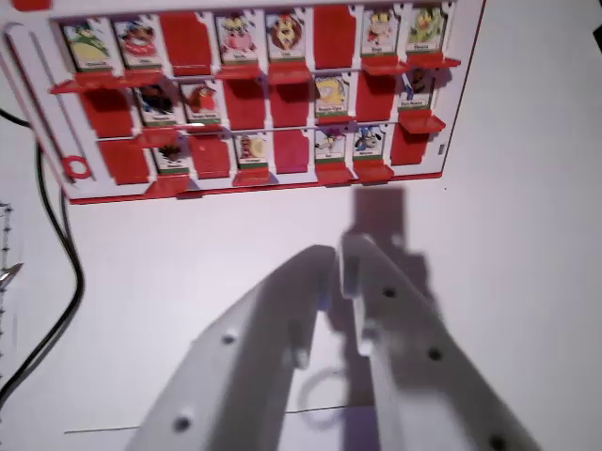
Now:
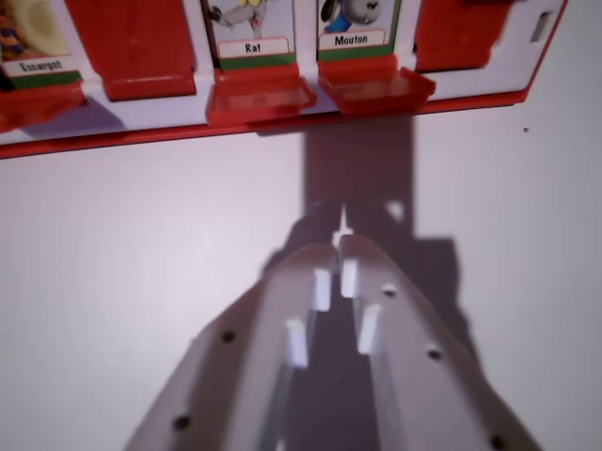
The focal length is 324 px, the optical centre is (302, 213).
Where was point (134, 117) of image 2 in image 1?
[282, 178]
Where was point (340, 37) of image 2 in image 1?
[362, 152]
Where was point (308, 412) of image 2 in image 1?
[343, 306]
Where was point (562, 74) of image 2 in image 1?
[463, 165]
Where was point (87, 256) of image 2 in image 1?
[255, 232]
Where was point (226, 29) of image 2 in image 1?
[321, 150]
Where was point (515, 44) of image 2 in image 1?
[432, 155]
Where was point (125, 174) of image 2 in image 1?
[272, 200]
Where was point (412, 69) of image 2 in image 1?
[389, 164]
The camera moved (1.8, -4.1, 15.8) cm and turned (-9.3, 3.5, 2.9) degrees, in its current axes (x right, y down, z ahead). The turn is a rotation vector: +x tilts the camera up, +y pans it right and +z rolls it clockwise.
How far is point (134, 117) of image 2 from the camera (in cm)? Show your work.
Same point in image 1: (282, 178)
Lens distortion: small
With the camera's turn undone = (282, 178) rotated by (9.3, -3.5, -2.9) degrees = (258, 125)
Parallax in x = 258 − 134 = 124 px
Pixels from centre = 258 − 302 = -44 px
Depth = (focal length × move right − pixels from centre × move ahead) / parallax = (324 × 1.8 − (-44) × 15.8) / 124 = (583.2 − (-695.2)) / 124 = 1278.4 / 124 = 10.3 cm
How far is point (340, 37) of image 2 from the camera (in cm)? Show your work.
Same point in image 1: (362, 152)
Lens distortion: small
With the camera's turn undone = (362, 152) rotated by (9.3, -3.5, -2.9) degrees = (339, 94)
Parallax in y = 94 − 37 = 57 px
Pixels from centre = 94 − 213 = -119 px
Depth = (focal length × move down − pixels from centre × move ahead) / parallax = (324 × (-4.1) − (-119) × 15.8) / 57 = (-1328.4 − (-1880.2)) / 57 = 551.8 / 57 = 9.7 cm
